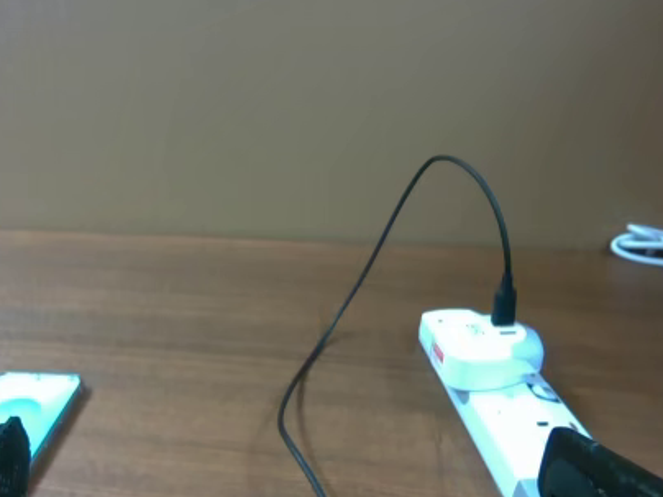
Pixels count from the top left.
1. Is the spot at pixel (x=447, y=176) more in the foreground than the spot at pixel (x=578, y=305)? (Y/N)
N
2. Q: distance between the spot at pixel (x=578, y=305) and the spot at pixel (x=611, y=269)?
4.2 inches
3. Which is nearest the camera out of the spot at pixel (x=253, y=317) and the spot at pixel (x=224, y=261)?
The spot at pixel (x=253, y=317)
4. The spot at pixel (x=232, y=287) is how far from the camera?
20.9 inches
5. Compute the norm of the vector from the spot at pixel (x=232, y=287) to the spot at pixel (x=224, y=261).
2.5 inches
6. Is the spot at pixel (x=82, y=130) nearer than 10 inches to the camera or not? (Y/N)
N
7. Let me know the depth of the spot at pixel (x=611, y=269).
23.7 inches
